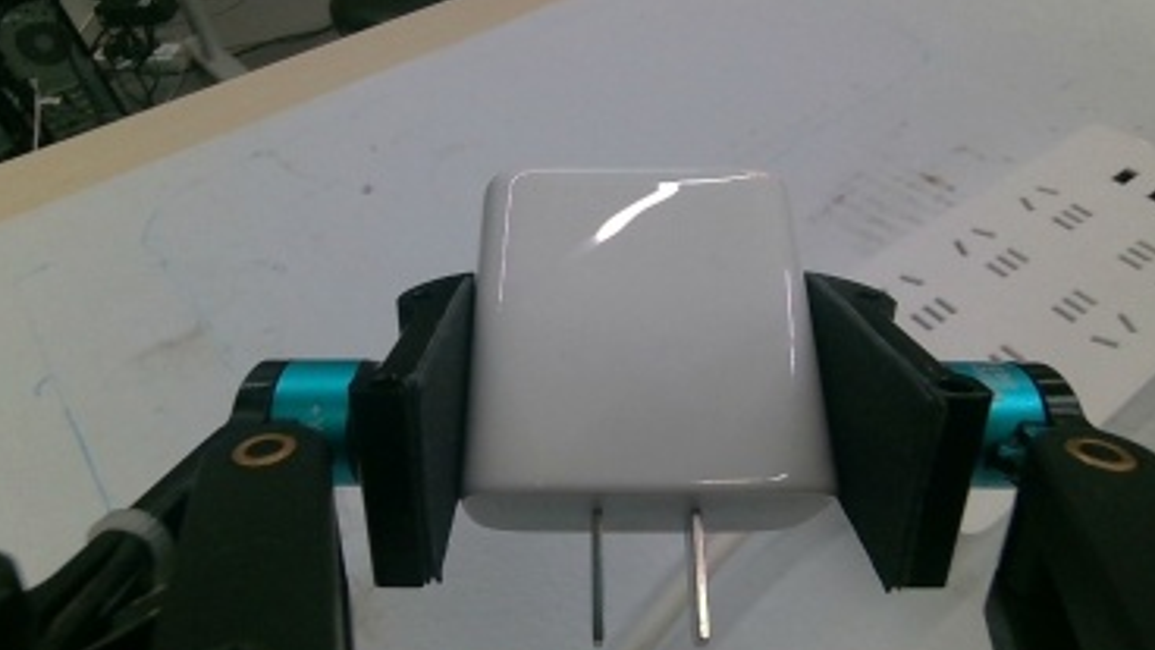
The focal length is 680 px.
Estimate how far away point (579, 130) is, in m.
0.35
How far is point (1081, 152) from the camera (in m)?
0.29
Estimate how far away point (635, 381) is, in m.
0.08
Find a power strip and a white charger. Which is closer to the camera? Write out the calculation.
Power strip: at (1074, 274), depth ≈ 24.0 cm
White charger: at (648, 422), depth ≈ 7.7 cm
Depths: 7.7 < 24.0
Answer: white charger
